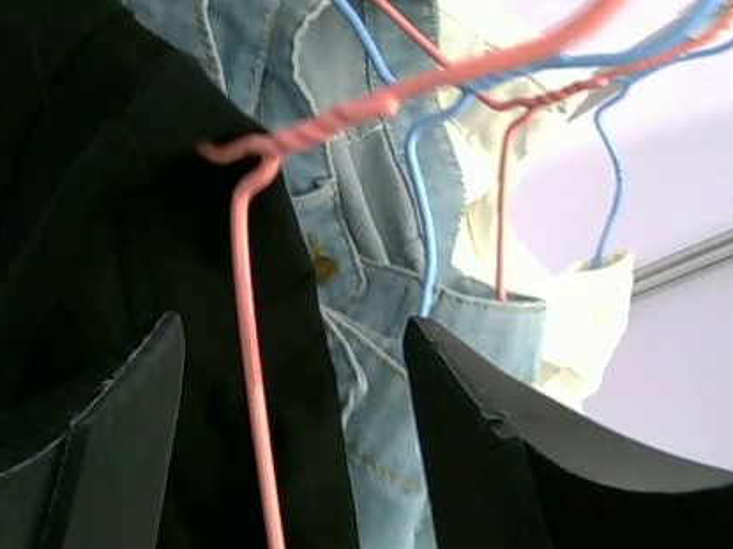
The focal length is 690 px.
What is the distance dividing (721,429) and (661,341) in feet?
0.467

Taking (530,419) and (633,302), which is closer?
(530,419)

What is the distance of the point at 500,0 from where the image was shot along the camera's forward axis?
621mm

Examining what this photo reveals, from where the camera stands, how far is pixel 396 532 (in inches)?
10.19

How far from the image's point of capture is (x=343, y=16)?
34.4cm

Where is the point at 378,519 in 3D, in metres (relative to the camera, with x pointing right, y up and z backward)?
(0.004, -0.090, -0.256)

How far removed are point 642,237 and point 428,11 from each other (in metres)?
0.713

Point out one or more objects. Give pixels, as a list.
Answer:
- thin pink wire hanger [249, 346]

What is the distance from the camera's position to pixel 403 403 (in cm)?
25.3

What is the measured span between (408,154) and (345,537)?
0.232 metres

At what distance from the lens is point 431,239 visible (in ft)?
1.186

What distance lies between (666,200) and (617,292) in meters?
0.504

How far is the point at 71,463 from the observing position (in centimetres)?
7.6

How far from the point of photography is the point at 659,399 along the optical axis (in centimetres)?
97.9

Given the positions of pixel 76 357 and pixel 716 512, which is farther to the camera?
pixel 76 357

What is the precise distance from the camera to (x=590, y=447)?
0.083m

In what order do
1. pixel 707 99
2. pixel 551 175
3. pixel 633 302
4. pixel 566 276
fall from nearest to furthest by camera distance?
pixel 566 276
pixel 707 99
pixel 551 175
pixel 633 302

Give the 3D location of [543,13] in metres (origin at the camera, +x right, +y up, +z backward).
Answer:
(0.161, 0.240, -0.635)
